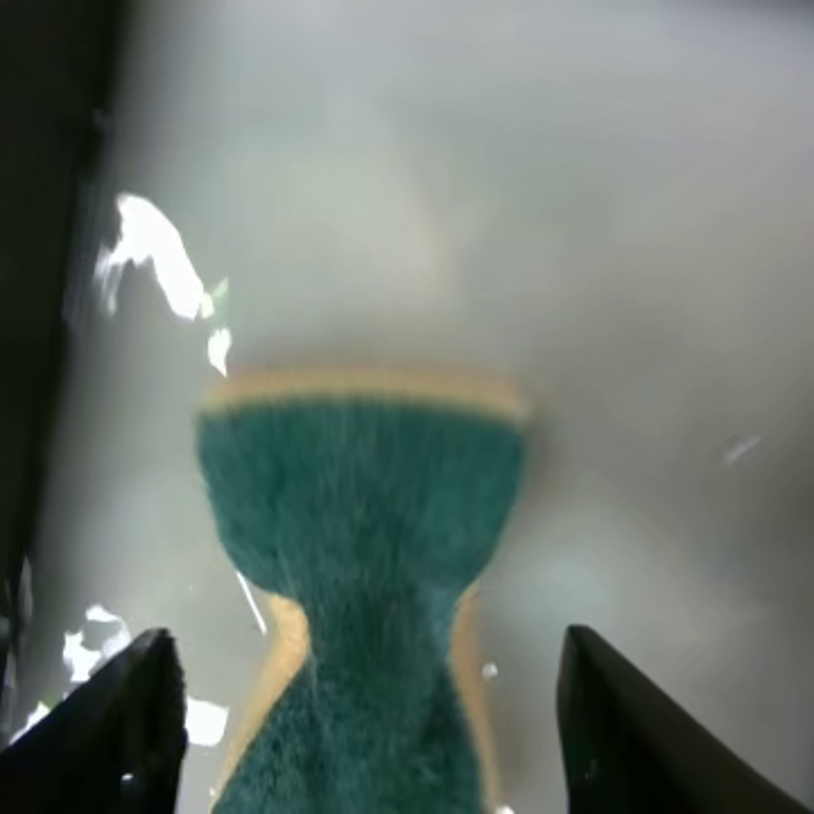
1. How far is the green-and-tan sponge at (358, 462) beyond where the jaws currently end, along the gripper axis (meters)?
About 0.042 meters.
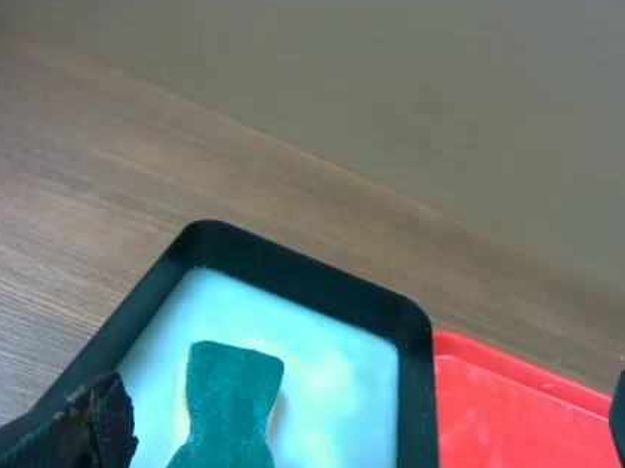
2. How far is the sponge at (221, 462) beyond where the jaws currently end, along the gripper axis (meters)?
About 0.078 meters.
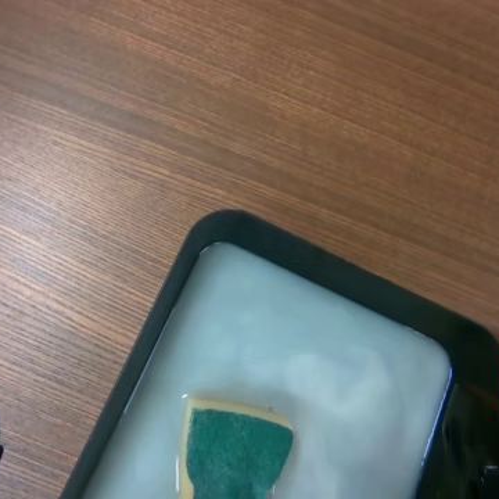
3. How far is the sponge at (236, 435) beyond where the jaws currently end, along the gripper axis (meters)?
About 0.089 meters.
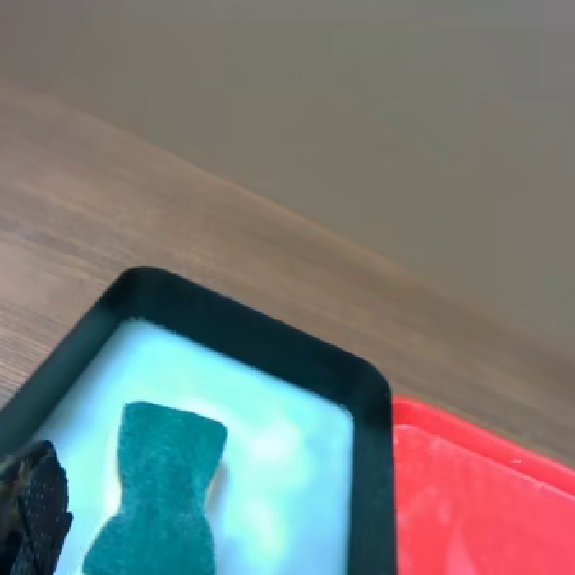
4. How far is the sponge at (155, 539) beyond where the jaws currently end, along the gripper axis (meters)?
About 0.077 meters.
